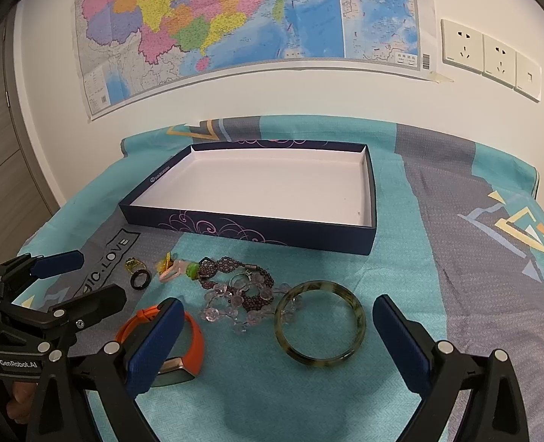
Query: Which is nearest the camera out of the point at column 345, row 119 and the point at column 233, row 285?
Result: The point at column 233, row 285
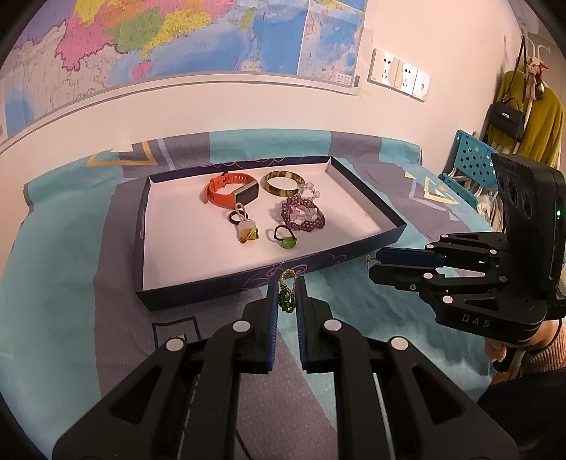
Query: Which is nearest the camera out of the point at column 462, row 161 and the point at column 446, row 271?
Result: The point at column 446, row 271
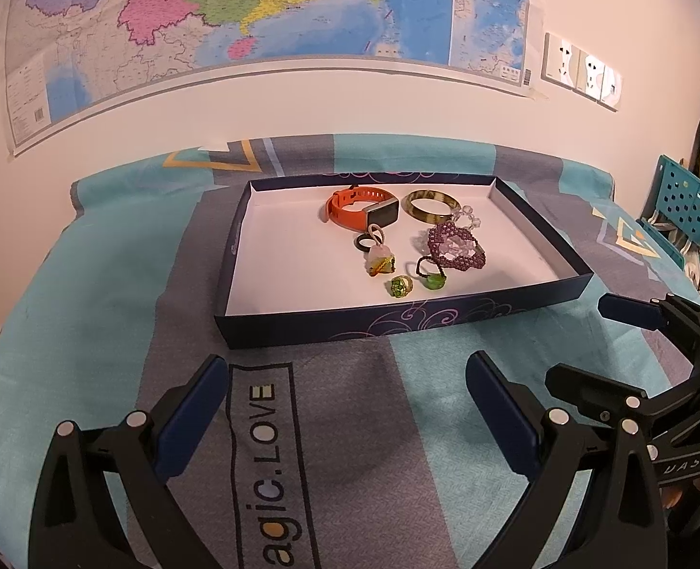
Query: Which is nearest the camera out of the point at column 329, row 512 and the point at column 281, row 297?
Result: The point at column 329, row 512
